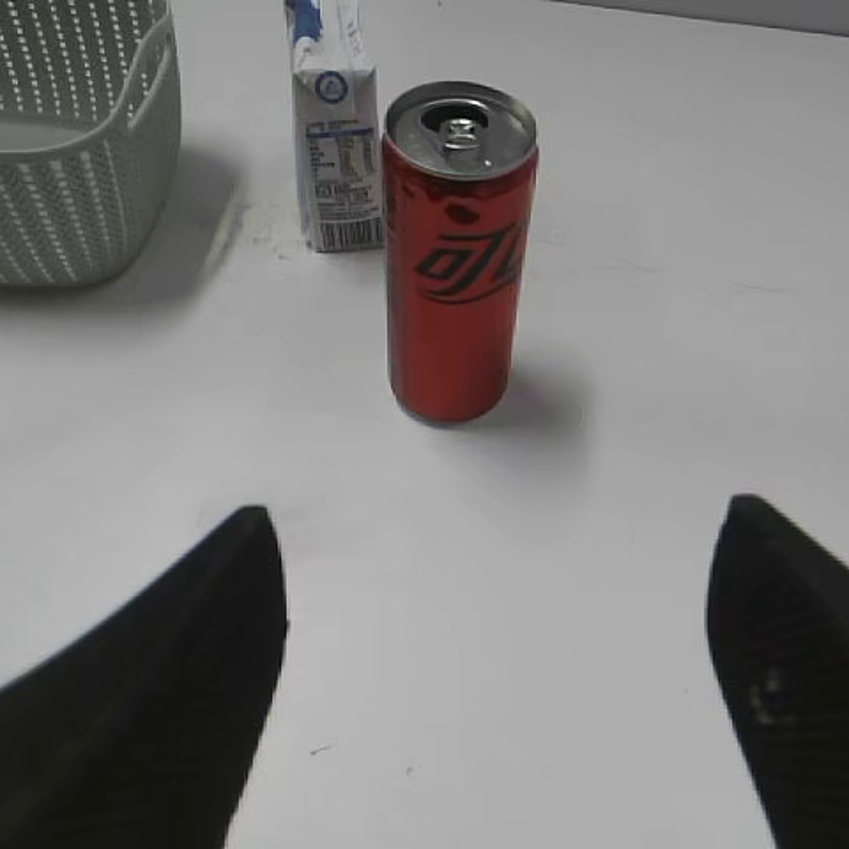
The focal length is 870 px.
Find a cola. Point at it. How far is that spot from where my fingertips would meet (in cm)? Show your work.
Where the fingertips would meet: pixel (503, 574), depth ≈ 12.1 cm
Cola: pixel (458, 248), depth ≈ 29.9 cm
Ahead = object depth − fingertip depth = 29.9 − 12.1 = 17.8 cm
Right of the fingertips ≈ -1.7 cm
Down from the fingertips ≈ -7.5 cm
Total distance = √(ahead² + right² + down²) = √(17.8² + (-1.7)² + (-7.5)²) = 19.4 cm
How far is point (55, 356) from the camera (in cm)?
39.9
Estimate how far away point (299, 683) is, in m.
0.305
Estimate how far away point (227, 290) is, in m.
0.433
